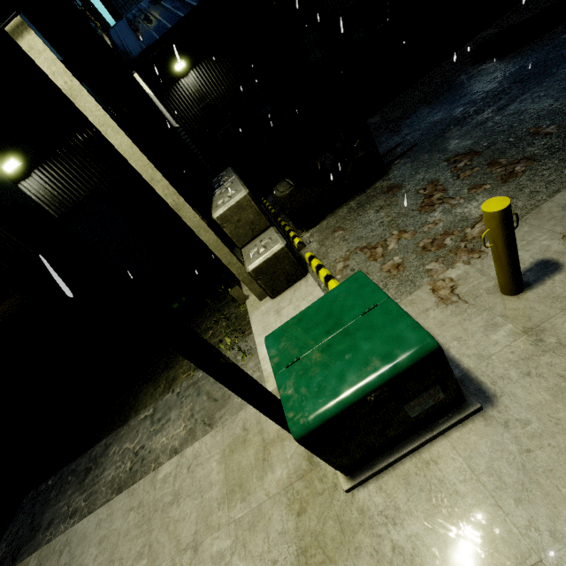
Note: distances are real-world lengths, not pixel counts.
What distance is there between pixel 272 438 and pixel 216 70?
53.4ft

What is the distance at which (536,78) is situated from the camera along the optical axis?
6.11 m

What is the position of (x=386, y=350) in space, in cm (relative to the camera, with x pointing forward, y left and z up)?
(230, -84, -55)

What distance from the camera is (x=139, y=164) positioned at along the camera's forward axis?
4586mm

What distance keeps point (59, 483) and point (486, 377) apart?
9.09 m

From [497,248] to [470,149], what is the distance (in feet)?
13.3

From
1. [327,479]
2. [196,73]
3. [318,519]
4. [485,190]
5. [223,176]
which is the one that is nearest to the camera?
[318,519]

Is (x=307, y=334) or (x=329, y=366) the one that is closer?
(x=329, y=366)

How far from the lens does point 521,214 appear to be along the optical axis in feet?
13.0

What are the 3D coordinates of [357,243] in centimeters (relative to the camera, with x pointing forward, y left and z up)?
(567, -150, 79)

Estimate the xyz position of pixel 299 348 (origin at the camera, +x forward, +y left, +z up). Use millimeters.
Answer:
(2863, -166, -658)

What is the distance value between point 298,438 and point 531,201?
4.53 metres

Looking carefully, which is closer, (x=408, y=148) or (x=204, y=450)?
(x=204, y=450)

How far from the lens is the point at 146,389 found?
24.7ft

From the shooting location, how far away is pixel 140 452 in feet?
18.9

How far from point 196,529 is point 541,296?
15.3 ft

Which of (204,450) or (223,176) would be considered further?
(223,176)

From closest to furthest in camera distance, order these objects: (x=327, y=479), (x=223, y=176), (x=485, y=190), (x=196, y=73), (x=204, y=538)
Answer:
1. (x=327, y=479)
2. (x=204, y=538)
3. (x=485, y=190)
4. (x=223, y=176)
5. (x=196, y=73)

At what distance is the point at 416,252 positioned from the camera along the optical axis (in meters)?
4.59

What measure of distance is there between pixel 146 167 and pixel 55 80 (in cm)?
147

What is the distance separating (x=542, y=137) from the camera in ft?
15.6

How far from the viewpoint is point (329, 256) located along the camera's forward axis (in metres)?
5.91

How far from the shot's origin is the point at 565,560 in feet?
5.97
